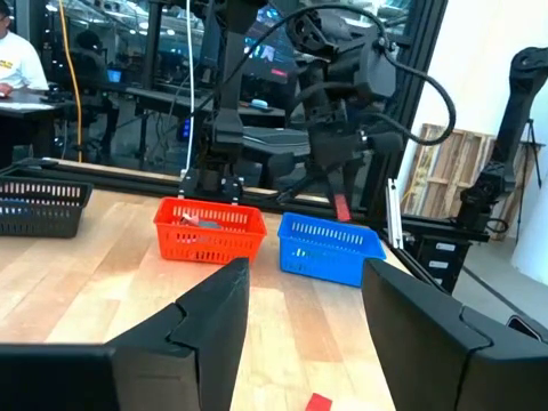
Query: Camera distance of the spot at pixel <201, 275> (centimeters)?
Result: Roughly 48.5cm from the viewpoint.
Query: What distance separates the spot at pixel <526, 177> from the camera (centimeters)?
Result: Estimated at 343.5cm.
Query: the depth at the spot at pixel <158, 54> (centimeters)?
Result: 156.0cm from the camera.
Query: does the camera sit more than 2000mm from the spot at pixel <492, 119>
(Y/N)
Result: Y
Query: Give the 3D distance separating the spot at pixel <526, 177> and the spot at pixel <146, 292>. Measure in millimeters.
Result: They're about 3929mm apart.
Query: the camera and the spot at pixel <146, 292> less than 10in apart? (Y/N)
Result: N
